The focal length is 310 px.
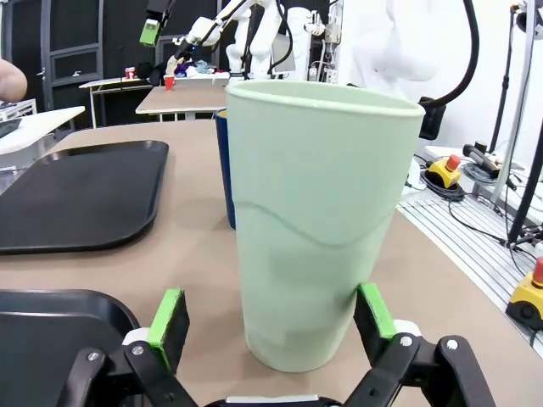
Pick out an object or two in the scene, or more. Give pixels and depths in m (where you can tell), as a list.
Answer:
- pale mint-green tumbler (318,221): 0.109 m
- dark-blue mug (226,178)

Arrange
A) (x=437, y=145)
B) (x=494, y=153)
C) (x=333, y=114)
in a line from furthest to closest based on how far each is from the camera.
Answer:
(x=437, y=145) → (x=494, y=153) → (x=333, y=114)

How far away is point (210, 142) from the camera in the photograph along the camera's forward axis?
23.47 inches

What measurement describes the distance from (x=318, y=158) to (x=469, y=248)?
0.627 m

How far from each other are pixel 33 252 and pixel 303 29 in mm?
3195

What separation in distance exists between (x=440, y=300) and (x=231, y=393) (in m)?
0.192

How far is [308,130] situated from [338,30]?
507.3cm

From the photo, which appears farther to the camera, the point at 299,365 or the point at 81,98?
the point at 81,98

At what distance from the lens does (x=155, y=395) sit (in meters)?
0.071

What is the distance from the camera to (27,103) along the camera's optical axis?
2868 mm

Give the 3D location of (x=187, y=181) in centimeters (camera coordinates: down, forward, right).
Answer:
(-3.9, 42.2, -11.6)

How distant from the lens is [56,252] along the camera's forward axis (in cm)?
25.9

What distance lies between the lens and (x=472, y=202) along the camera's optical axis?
2.537ft

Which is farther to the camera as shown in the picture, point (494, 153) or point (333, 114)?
point (494, 153)

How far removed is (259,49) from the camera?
1.577m

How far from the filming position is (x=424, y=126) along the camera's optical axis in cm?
259.8

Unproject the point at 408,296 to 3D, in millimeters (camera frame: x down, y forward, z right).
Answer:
(75, 242, 120)

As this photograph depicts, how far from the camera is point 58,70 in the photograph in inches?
139.44
